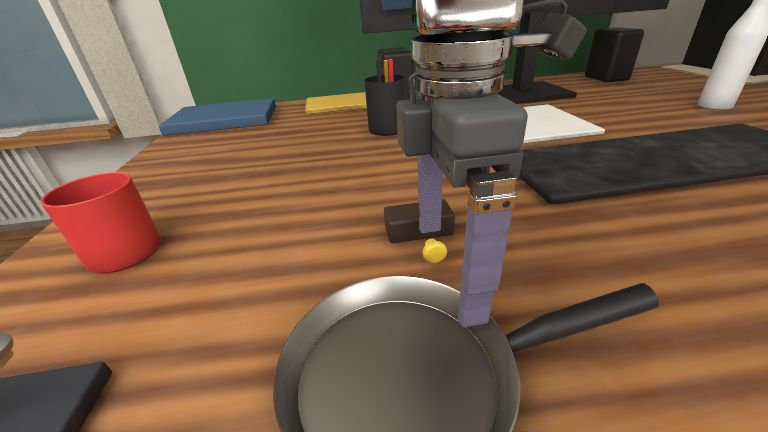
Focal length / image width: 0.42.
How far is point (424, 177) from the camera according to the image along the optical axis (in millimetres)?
364

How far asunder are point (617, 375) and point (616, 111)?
801 millimetres

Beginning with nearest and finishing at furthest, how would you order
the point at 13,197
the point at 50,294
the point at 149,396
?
the point at 149,396
the point at 50,294
the point at 13,197

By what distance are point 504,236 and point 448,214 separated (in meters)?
0.205

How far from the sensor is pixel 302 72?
1.897 m

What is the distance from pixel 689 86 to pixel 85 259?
4.830 ft

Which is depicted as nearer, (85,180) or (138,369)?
(138,369)

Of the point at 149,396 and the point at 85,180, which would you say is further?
the point at 85,180

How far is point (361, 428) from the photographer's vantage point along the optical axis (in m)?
0.251

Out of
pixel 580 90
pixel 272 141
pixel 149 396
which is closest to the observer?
pixel 149 396

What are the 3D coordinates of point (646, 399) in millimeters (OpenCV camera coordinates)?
(201, 140, 260)

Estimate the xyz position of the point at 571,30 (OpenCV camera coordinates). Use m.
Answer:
(0.135, -0.133, 0.244)

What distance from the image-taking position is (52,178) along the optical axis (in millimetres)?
1920

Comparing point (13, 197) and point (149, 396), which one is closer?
point (149, 396)

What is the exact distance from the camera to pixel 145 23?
5.493ft

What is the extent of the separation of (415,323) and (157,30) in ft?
6.782

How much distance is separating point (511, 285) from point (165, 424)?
1.111 ft

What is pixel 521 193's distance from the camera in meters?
0.537

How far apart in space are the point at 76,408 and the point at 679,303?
1.771 ft

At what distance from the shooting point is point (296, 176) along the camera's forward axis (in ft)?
2.112

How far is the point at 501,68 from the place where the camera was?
22.9cm

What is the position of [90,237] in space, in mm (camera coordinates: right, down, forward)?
(-345, 25, 400)

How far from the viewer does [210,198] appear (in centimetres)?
58.9
